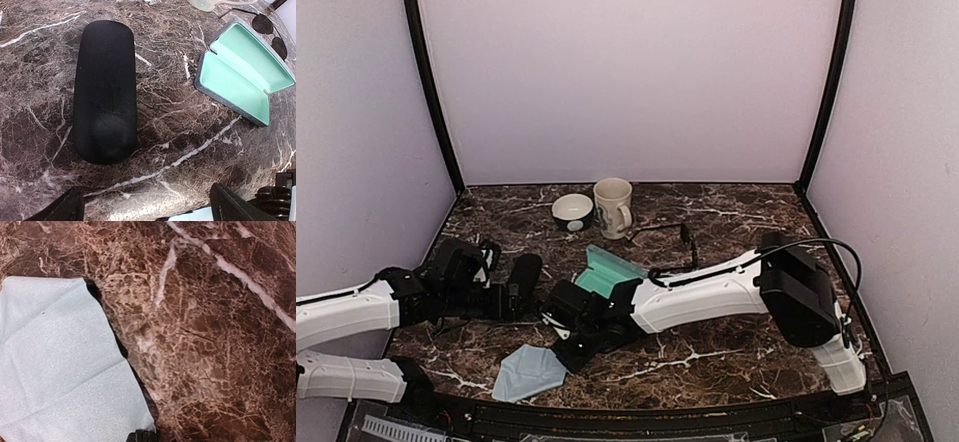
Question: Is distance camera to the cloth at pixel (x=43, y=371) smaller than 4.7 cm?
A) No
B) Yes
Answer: A) No

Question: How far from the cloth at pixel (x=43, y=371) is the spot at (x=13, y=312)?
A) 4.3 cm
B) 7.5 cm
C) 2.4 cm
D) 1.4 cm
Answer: A) 4.3 cm

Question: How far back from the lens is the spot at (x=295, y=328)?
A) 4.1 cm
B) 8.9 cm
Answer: B) 8.9 cm

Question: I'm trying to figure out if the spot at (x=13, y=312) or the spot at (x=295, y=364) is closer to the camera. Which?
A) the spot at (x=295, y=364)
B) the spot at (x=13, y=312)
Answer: A) the spot at (x=295, y=364)

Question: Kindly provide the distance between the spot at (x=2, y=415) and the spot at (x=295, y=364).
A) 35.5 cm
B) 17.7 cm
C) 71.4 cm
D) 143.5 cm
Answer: B) 17.7 cm

